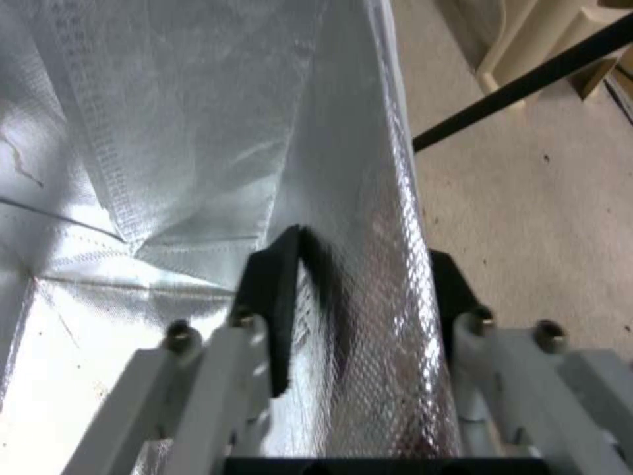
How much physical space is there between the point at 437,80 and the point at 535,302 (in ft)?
0.940

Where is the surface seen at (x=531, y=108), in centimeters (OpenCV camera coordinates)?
(39.0, -17.9, 57.7)

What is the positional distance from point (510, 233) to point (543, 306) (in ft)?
0.265

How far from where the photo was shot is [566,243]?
1.539 feet

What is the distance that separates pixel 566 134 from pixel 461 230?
37.4 cm

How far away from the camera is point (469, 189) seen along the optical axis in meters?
0.444

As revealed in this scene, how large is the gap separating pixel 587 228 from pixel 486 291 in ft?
0.852

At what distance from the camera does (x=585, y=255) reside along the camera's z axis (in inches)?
18.71

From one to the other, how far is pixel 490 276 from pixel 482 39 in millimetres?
392

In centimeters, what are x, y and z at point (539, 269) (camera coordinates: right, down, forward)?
(30.0, 3.1, 42.9)

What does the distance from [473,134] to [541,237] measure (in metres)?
0.149

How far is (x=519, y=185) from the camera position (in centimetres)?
48.2

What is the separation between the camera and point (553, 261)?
44.6 centimetres

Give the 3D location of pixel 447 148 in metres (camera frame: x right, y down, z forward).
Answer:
(0.189, -0.099, 0.463)

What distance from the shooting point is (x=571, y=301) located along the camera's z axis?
0.429 meters

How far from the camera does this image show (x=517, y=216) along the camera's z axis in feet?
1.492

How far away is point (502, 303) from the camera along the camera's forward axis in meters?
0.388

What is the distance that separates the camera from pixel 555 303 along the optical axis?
1.368 feet
